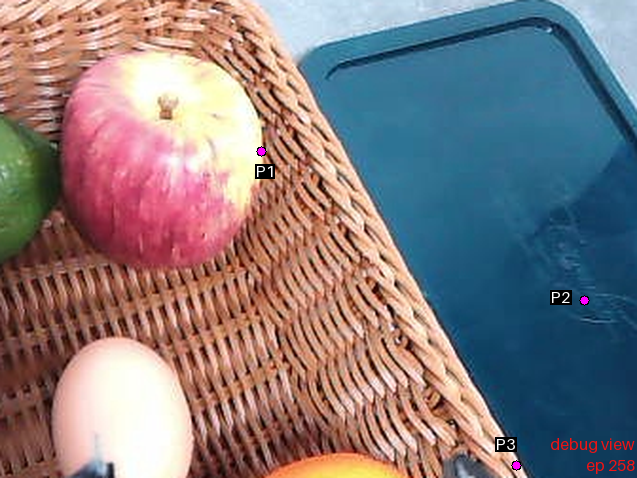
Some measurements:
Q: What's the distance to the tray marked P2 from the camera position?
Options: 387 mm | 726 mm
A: 387 mm
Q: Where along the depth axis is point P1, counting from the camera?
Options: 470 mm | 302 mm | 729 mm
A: 302 mm
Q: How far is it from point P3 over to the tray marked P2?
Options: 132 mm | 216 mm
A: 132 mm
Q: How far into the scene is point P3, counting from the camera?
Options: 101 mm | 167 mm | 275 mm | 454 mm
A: 275 mm
